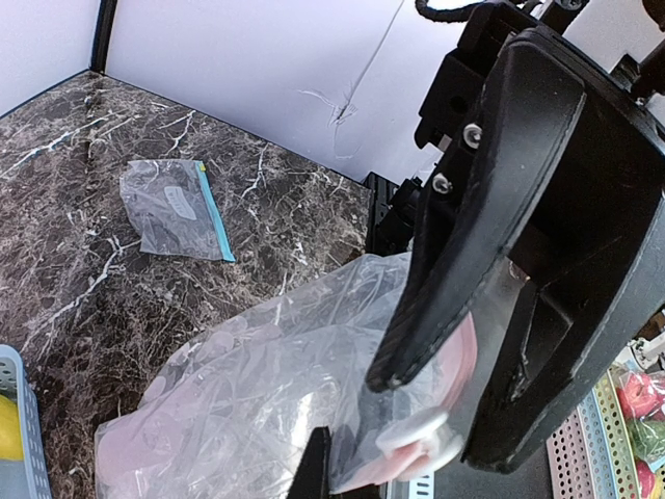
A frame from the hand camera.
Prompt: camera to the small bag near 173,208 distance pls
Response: That's 0.450 m.

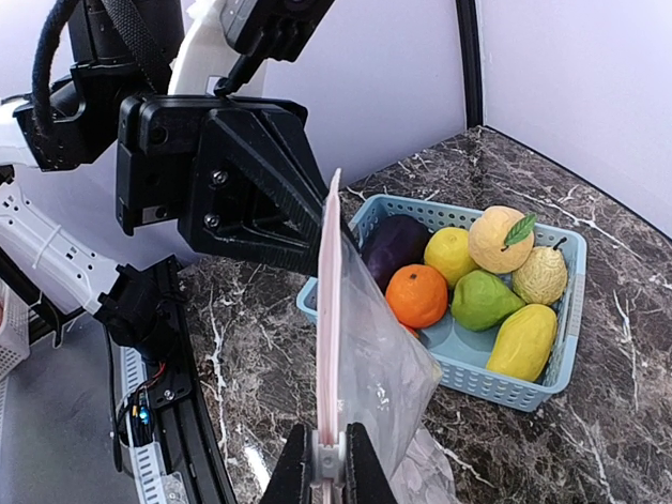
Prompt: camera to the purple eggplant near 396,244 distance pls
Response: That's 0.457 m.

